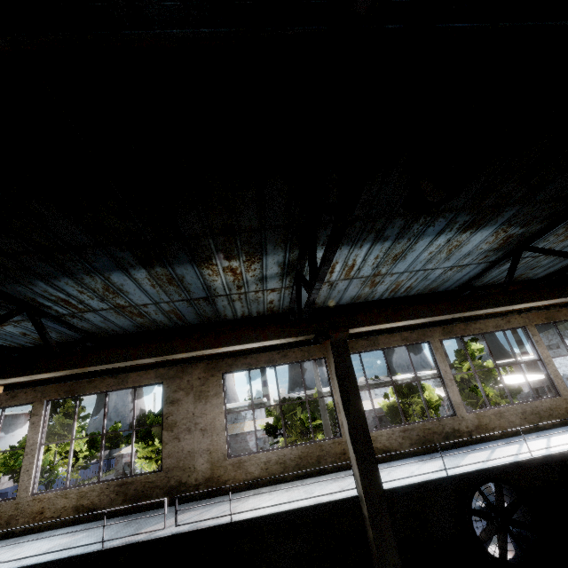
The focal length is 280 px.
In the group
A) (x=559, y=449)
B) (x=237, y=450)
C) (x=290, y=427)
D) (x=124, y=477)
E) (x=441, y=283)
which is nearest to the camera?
(x=559, y=449)

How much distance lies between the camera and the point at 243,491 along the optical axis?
8.59 meters

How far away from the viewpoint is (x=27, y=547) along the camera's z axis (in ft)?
22.8

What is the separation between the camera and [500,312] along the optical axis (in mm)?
11320

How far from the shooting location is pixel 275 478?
876 cm

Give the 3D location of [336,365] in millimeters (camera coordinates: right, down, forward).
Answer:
(1354, 2082, 7281)

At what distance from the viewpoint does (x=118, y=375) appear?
9.72 metres

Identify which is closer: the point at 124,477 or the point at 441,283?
the point at 124,477

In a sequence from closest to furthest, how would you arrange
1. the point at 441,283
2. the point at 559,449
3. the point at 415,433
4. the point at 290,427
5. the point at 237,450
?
the point at 559,449 → the point at 415,433 → the point at 441,283 → the point at 290,427 → the point at 237,450

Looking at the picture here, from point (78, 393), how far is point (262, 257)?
26.2 feet

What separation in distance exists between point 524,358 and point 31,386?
3657 inches

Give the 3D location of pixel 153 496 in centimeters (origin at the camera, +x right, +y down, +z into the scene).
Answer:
(-385, 630, 841)

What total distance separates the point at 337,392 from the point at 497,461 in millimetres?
4508

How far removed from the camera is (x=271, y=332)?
24.6 feet

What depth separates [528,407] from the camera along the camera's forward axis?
9992 millimetres

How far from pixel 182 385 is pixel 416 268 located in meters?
8.72

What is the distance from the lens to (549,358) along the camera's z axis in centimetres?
1076

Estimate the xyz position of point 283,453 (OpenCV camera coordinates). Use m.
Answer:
(-0.01, 5.40, 9.03)

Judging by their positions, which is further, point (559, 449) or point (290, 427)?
point (290, 427)

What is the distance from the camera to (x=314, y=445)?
9.17 metres

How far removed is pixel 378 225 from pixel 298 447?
7290 millimetres

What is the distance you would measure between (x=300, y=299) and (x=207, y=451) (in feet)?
18.6

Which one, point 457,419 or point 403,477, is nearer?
point 403,477
